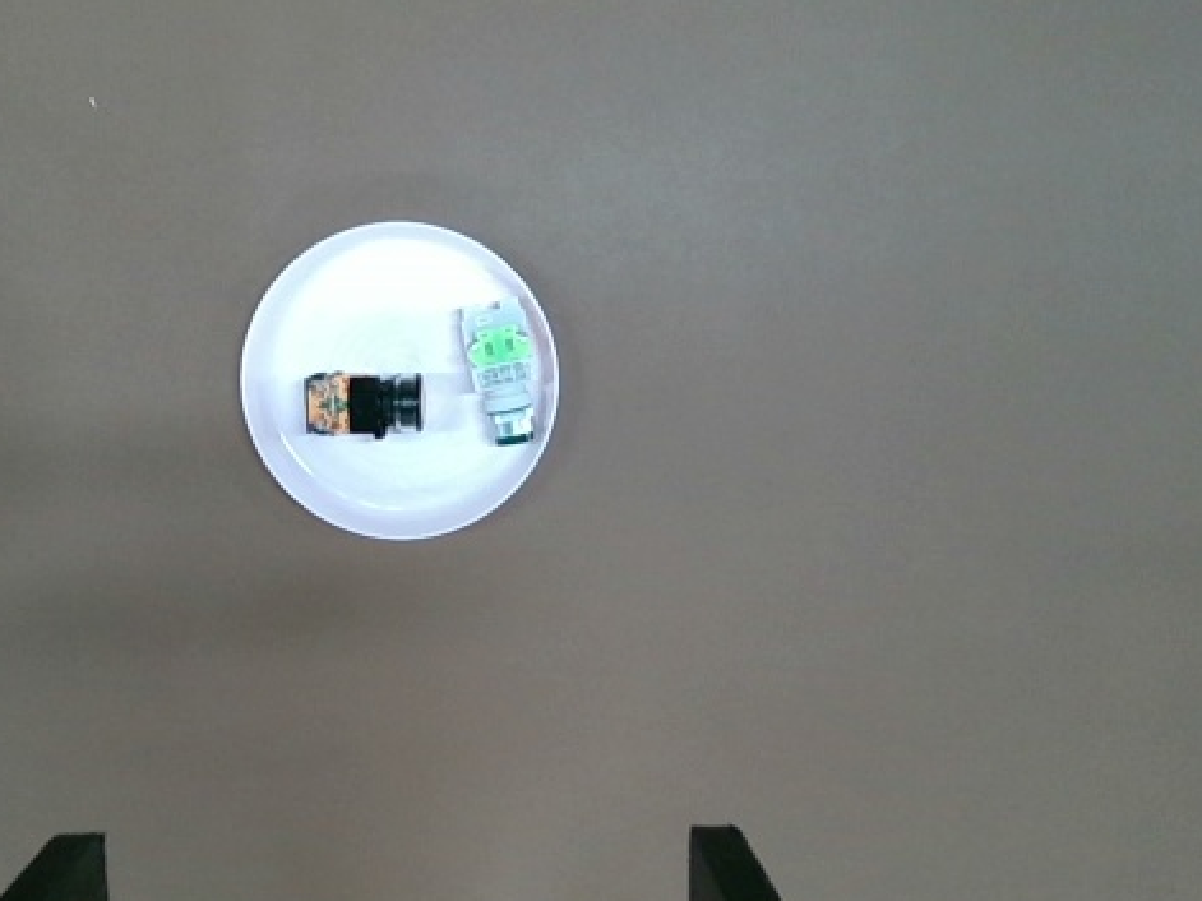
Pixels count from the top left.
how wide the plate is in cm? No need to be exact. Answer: 18 cm
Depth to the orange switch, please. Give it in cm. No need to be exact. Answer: 56 cm
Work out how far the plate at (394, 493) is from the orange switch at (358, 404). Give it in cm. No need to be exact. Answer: 7 cm
